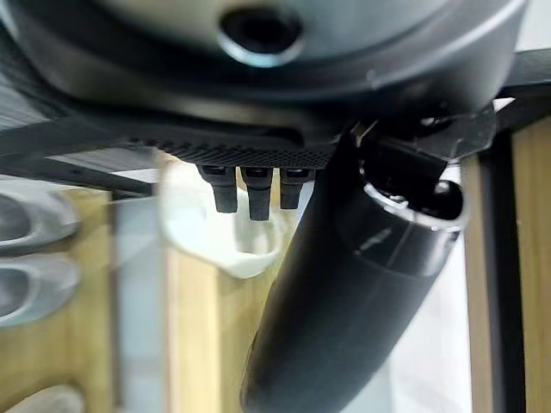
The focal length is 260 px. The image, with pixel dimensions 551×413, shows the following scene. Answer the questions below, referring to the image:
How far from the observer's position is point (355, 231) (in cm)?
5.4

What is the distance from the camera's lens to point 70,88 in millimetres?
46

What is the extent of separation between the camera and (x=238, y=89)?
0.047 metres

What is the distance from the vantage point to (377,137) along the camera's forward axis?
56 mm

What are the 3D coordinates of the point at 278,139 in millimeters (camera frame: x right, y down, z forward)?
(-2, -18, 60)

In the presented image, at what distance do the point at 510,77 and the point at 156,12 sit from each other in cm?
21.9

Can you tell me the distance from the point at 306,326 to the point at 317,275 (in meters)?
0.014

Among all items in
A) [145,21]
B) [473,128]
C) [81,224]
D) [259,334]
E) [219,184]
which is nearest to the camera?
[145,21]

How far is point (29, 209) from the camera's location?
39.6 centimetres

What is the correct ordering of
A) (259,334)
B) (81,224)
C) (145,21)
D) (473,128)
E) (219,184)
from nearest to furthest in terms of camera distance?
(145,21) → (473,128) → (259,334) → (219,184) → (81,224)

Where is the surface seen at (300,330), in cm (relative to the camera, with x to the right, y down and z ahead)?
(0.3, 2.9, 6.6)

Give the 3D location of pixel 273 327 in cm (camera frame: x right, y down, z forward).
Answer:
(-0.4, 3.1, 7.3)

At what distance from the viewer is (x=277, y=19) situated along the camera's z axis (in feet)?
0.127

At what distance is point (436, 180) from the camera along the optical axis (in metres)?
0.061

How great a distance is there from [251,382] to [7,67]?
16.4 centimetres

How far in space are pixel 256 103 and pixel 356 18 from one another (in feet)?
0.068

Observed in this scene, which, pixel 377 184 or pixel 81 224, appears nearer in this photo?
pixel 377 184

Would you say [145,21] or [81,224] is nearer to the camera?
[145,21]

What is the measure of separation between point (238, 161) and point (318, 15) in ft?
0.154

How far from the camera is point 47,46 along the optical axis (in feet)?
0.134

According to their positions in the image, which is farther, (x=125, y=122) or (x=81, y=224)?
(x=81, y=224)

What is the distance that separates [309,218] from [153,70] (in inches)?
1.67

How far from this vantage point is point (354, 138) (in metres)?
0.056
